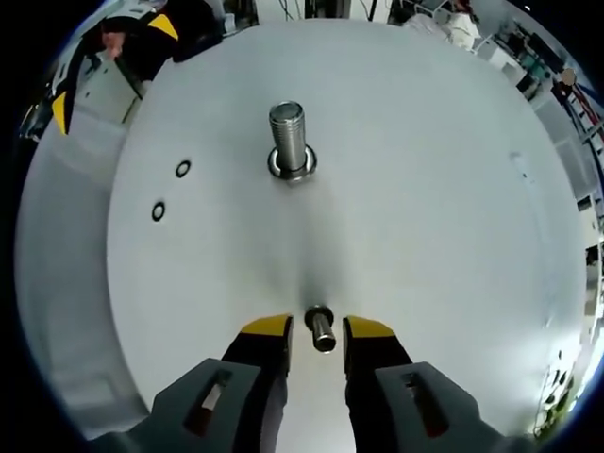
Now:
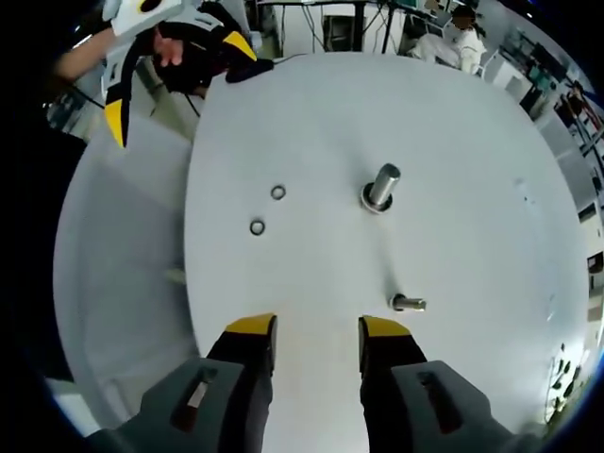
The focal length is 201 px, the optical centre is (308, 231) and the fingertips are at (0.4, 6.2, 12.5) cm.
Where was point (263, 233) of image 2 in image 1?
[163, 217]
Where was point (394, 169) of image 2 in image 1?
[293, 108]
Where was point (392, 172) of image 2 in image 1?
[286, 112]
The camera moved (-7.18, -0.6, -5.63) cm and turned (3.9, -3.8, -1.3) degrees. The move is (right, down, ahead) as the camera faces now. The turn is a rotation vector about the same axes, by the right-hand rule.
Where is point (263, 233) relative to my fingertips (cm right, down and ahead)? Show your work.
In image 1: (163, 217)
Lens distortion: too large to triangulate
Depth ≈ 21.2 cm
Right of the camera ≈ -4.9 cm
Down from the camera ≈ 0.2 cm
From the fingertips = (right, down, depth) - fingertips = (-4.9, 0.2, 21.2) - (0.4, 6.2, 12.5) = (-5.3, -6.0, 8.7) cm
Would the fingertips close on that exact spot? no
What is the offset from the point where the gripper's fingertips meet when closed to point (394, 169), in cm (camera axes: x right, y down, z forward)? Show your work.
In image 1: (293, 108)
Lens distortion: too large to triangulate
Depth ≈ 15.4 cm
Right of the camera ≈ 7.3 cm
Down from the camera ≈ -5.2 cm
From the fingertips = (right, down, depth) - fingertips = (7.3, -5.2, 15.4) - (0.4, 6.2, 12.5) = (6.9, -11.4, 2.9) cm
Would the fingertips close on that exact spot? no
